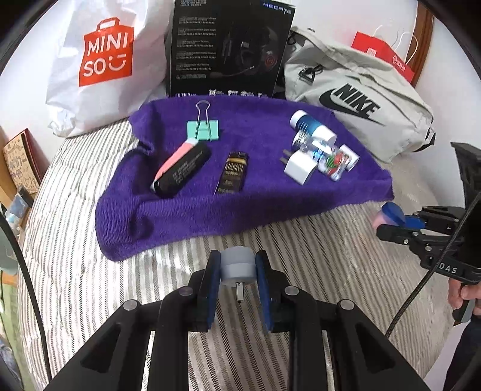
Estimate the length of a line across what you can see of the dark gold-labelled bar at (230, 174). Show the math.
True size ≈ 2.5 cm
Edge pixels: (222, 171), (245, 179)
Size in pixels = √((245 - 222)² + (179 - 171)²) = 24 px
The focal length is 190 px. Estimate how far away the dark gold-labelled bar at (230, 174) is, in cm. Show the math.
Depth = focal length × true size / size in pixels = 190 × 2.5 / 24 = 19.8 cm
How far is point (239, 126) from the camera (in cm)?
26.3
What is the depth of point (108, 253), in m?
0.122
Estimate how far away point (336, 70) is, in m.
0.262
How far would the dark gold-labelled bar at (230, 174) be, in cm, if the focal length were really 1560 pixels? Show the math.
Depth = focal length × true size / size in pixels = 1560 × 2.5 / 24 = 162.5 cm
